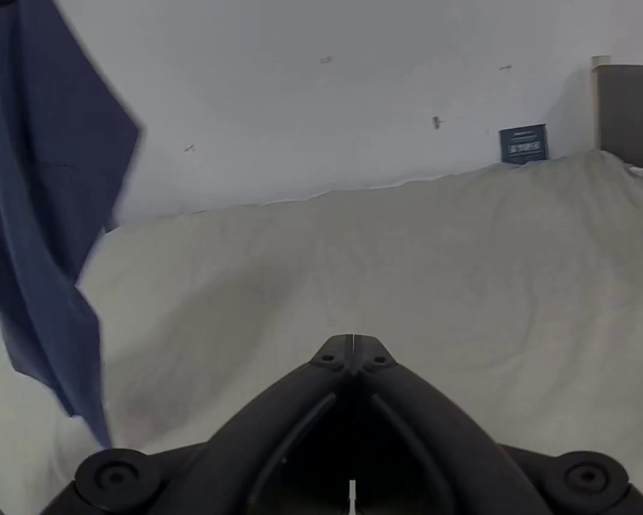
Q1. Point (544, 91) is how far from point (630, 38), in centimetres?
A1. Around 45.7 cm, point to point.

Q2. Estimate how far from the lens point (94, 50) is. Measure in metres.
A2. Roughly 1.175 m.

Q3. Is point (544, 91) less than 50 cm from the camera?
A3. no

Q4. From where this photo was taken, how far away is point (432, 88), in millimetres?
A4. I'd estimate 990 mm.

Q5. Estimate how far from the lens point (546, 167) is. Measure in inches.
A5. Around 33.8 in.

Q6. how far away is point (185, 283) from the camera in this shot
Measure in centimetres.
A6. Around 77.9 cm.

